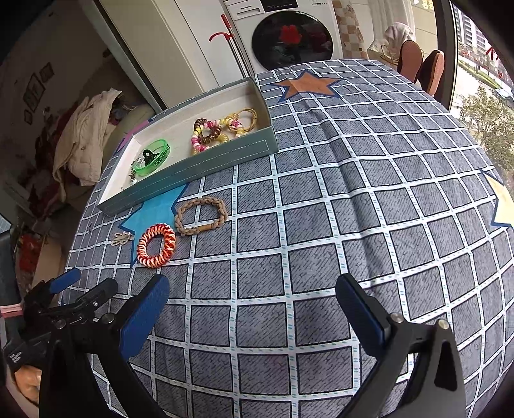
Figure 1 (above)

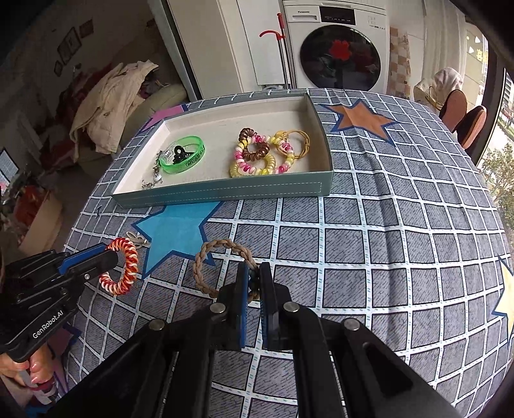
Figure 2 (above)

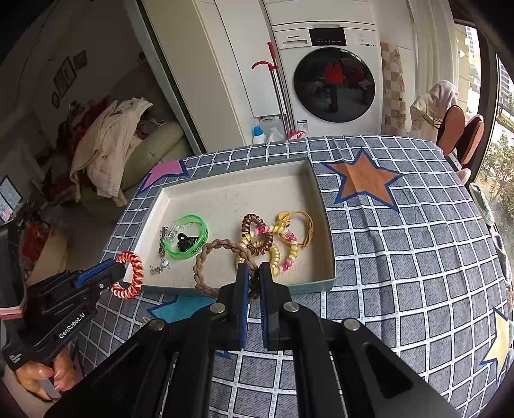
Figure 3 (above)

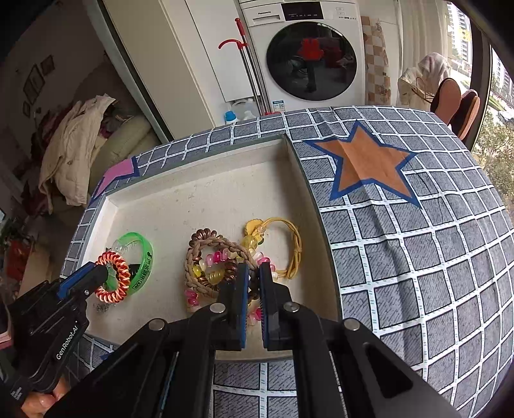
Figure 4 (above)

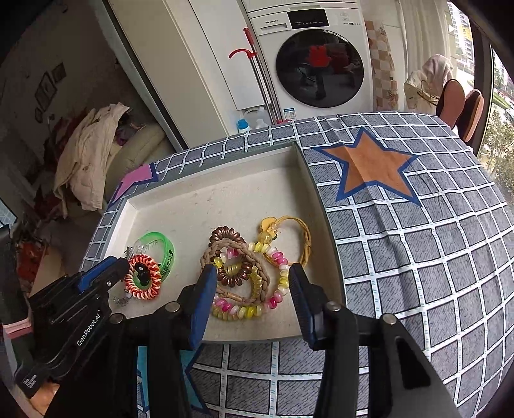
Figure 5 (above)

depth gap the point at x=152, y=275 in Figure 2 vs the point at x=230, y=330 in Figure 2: 12.3 cm
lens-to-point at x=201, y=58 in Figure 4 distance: 74.8 cm
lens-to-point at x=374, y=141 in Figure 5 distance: 23.6 cm
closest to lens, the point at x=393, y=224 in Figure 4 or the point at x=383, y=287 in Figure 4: The point at x=383, y=287 in Figure 4
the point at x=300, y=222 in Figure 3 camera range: 26.7 cm
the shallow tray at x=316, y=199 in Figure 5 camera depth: 17.5 cm
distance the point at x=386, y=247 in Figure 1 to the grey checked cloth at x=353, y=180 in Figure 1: 6.9 cm
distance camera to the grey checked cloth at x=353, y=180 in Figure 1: 16.3 cm
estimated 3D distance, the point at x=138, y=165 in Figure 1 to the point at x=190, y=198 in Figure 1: 16.4 cm
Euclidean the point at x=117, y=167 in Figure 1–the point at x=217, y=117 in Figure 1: 21.3 cm
